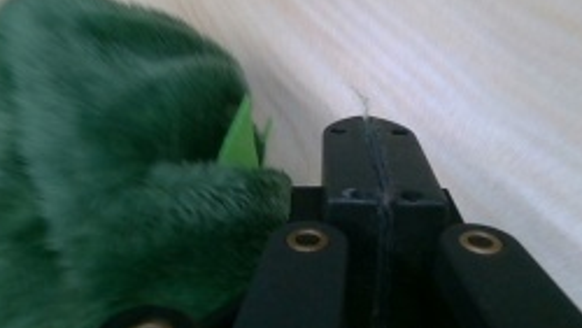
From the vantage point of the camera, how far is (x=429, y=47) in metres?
0.158

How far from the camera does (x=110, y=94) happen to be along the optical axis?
112mm

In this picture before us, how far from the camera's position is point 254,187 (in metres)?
0.104

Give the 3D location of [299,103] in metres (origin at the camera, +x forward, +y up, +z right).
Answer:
(0.163, 0.020, 0.003)

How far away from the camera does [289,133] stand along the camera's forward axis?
0.526 feet

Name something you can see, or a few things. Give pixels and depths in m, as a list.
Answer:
- plush [31, 191]: 0.112 m

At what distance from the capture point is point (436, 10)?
16.2 cm

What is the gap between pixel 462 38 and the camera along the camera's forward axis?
6.15 inches

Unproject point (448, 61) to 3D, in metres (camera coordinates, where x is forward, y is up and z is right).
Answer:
(0.155, 0.032, 0.049)

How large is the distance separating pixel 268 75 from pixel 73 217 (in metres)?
0.087

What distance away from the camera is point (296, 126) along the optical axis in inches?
6.32

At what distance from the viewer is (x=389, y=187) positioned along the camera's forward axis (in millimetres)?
80

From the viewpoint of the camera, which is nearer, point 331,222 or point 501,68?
point 331,222

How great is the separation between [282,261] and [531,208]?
0.309 feet

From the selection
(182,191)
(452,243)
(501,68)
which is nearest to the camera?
(452,243)

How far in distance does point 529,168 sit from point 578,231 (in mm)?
20

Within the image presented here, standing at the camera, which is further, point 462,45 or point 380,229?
point 462,45

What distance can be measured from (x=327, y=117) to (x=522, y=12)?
0.071m
